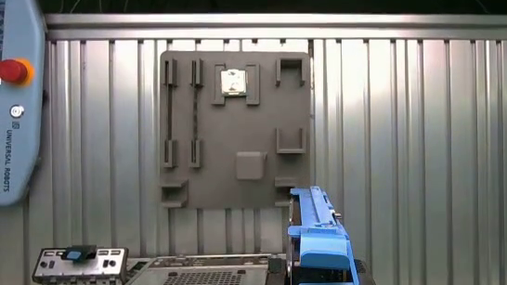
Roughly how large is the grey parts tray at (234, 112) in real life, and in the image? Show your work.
Actual size ≈ 21.5 cm
Edges: (234, 207), (235, 52)
Size in the image = √((235 − 234)² + (207 − 52)²) = 155 px
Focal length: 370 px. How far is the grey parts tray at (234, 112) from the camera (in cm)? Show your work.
Depth = focal length × actual size / size in the image = 370 × 21.5 / 155 = 51.3 cm
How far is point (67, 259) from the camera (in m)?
0.368
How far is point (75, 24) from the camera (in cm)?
50.8
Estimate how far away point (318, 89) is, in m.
0.526
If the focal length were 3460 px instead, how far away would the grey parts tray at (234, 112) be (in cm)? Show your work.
Depth = focal length × actual size / size in the image = 3460 × 21.5 / 155 = 479.9 cm
